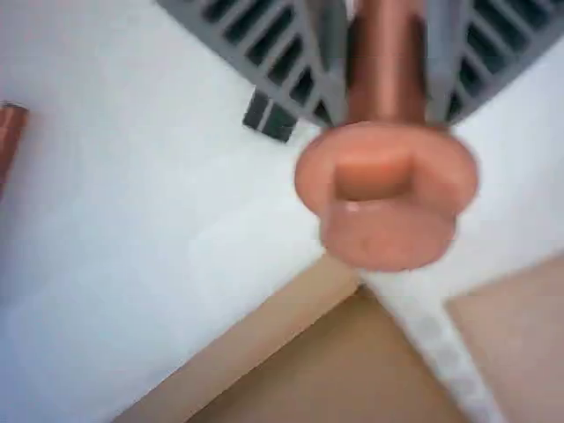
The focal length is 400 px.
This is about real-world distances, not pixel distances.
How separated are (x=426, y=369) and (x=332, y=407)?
7.0 centimetres

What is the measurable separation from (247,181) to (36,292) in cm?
19.1

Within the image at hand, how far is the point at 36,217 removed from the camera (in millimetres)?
333

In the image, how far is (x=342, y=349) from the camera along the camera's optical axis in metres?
0.28

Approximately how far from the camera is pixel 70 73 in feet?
1.14

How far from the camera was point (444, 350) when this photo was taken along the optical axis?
27.7 cm

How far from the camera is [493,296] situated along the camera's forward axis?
27.8 cm

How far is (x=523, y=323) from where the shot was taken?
273 mm

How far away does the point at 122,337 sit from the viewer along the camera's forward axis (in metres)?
0.31

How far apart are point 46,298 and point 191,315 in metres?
0.12

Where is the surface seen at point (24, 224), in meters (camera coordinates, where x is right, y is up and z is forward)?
(-0.205, -0.015, 0.333)

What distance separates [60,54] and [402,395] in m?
0.39

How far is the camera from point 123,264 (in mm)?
316

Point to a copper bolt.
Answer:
(386,193)

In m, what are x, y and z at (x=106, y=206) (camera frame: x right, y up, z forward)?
(-0.134, 0.000, 0.325)
